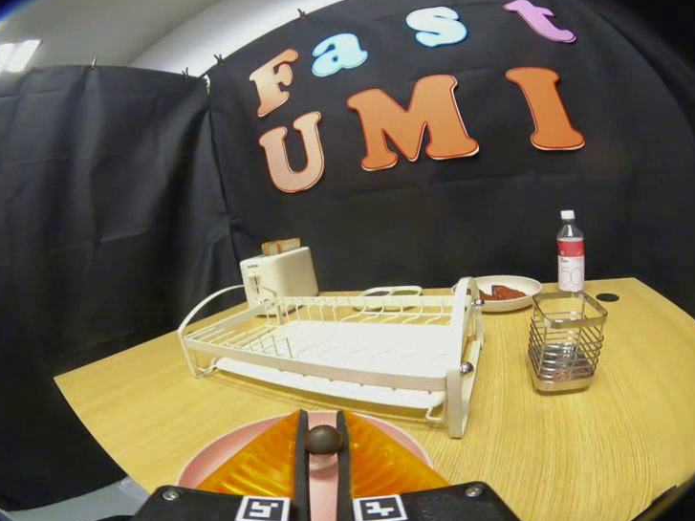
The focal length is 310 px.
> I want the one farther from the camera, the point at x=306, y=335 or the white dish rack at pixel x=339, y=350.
point at x=306, y=335
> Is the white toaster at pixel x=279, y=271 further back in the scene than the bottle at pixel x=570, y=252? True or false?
true
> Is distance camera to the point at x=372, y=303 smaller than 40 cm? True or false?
false
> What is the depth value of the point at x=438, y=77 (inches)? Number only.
29.0
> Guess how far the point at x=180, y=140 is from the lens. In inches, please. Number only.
42.9
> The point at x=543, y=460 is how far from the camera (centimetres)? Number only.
15.5
